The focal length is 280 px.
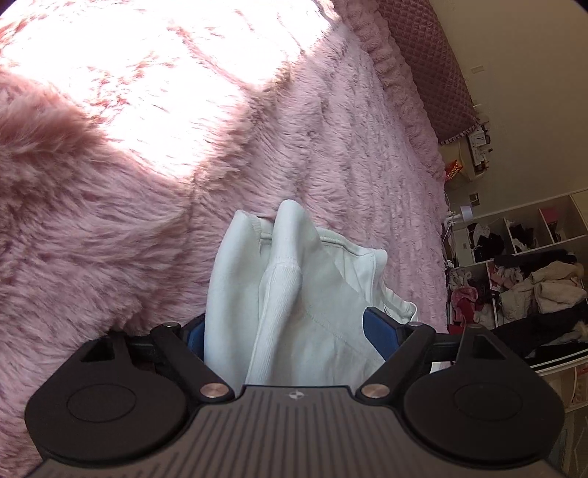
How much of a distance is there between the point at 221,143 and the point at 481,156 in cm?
233.8

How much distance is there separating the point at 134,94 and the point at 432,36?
6.201 feet

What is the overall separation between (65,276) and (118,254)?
0.071 feet

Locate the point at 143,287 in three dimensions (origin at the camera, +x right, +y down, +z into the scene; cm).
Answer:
(-5.6, 1.6, 9.1)

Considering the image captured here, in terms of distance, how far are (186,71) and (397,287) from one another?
389 mm

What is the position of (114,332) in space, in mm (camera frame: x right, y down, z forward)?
(-62, 30, 76)

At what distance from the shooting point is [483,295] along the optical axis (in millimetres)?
2068

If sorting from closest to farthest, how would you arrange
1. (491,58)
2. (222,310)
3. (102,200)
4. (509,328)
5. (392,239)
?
(102,200) < (222,310) < (392,239) < (491,58) < (509,328)

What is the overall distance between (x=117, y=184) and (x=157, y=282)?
4.1 cm

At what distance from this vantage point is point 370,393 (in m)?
0.061

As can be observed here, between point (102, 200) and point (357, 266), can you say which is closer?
point (102, 200)

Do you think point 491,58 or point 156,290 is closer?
point 156,290

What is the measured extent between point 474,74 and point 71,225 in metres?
2.336

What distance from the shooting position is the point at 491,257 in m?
2.253

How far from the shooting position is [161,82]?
0.348 ft

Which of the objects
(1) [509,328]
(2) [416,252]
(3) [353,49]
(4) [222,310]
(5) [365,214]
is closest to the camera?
(4) [222,310]

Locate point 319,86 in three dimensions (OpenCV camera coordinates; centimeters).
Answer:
(3.5, -21.8, 33.3)

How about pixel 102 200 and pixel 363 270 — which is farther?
pixel 363 270

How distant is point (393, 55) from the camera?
1.133 m

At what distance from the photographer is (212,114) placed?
0.440ft

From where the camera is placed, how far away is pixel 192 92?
12.5 cm

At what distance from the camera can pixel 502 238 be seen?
7.824 feet

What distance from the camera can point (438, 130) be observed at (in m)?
1.612
